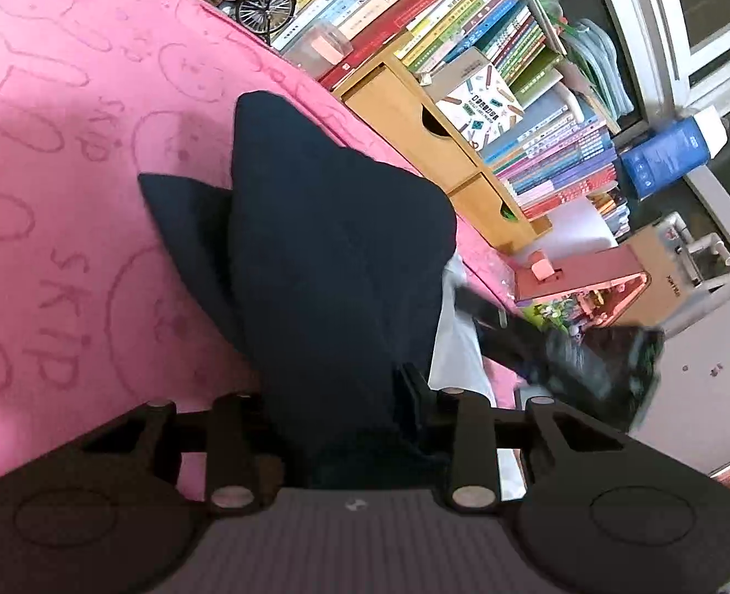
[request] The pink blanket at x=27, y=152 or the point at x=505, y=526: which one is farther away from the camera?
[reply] pink blanket at x=27, y=152
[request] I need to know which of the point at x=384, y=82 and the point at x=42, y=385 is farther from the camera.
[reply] point at x=384, y=82
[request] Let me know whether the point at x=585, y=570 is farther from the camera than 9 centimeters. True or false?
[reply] false
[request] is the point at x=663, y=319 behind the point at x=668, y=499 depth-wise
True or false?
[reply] true
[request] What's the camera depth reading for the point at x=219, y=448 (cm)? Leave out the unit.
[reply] 7.4
